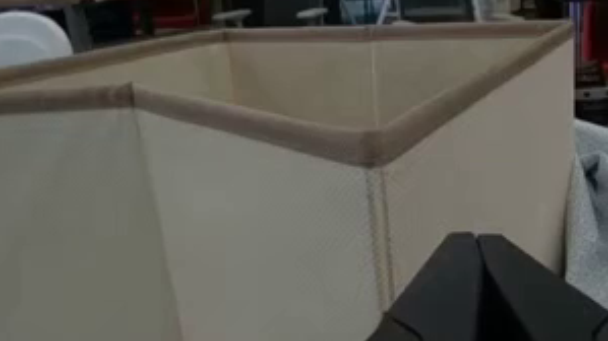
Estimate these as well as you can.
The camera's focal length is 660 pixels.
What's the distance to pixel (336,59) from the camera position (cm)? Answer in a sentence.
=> It's 46.5 cm away.
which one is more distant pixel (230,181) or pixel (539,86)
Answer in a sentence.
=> The more distant is pixel (539,86).
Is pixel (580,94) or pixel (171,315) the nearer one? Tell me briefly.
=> Pixel (171,315), it seems.
